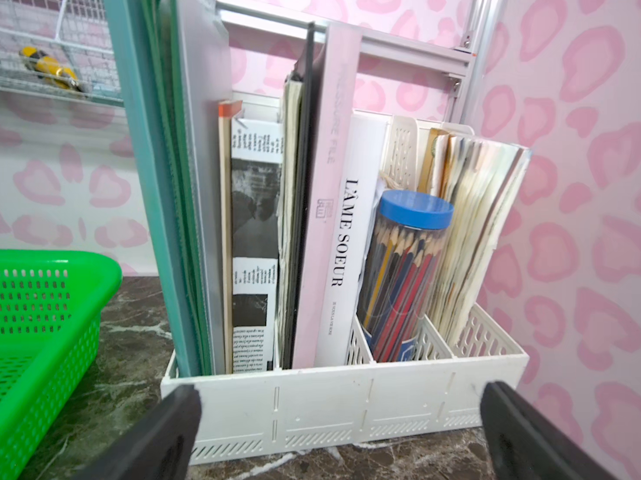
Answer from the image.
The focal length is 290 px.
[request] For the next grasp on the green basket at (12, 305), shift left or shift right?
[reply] I'm going with left.
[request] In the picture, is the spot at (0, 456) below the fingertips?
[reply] Yes.
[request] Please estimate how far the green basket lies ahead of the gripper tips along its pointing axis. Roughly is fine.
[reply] I'd say 7 inches.
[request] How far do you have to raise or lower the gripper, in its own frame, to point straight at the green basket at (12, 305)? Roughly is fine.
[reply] Move the gripper 5 inches down.
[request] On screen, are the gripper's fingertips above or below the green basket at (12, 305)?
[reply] In the picture, the gripper's fingertips are below the green basket at (12, 305).
